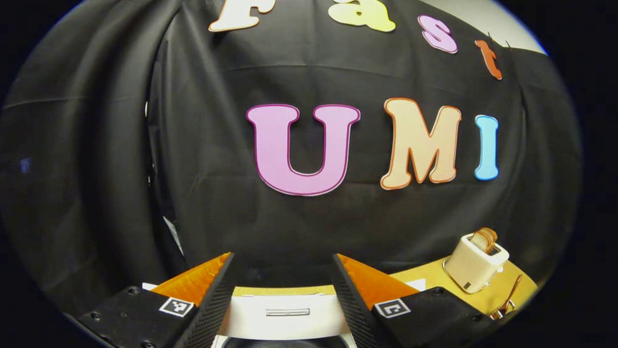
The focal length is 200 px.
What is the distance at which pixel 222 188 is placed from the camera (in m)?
0.499

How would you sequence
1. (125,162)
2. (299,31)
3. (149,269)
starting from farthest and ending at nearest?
1. (299,31)
2. (149,269)
3. (125,162)

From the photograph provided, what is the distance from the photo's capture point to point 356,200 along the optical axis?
0.575 meters

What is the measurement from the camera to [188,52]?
0.402 meters

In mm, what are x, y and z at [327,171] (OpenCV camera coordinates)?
(51, -9, 549)

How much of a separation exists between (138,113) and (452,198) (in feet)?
3.379

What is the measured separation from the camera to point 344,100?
48.8 cm

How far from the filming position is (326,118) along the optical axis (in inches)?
19.74

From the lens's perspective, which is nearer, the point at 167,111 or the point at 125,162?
the point at 125,162

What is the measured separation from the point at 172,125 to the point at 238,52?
303 millimetres

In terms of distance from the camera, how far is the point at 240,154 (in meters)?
0.520

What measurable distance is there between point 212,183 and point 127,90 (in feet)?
1.223

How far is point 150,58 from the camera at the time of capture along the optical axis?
31.8 centimetres

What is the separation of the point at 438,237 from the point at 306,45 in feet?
2.873

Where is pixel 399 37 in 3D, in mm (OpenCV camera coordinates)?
(308, -486, 439)

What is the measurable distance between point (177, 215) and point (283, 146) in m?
0.377

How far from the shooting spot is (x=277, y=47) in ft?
1.462

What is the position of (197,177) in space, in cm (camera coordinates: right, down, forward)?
(-29.1, 1.1, 46.6)

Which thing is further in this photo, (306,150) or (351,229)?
(351,229)

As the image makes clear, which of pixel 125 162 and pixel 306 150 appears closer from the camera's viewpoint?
pixel 125 162

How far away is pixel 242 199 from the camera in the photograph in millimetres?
528

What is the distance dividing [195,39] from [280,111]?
400 millimetres

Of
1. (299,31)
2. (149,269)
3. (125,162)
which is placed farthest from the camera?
(299,31)
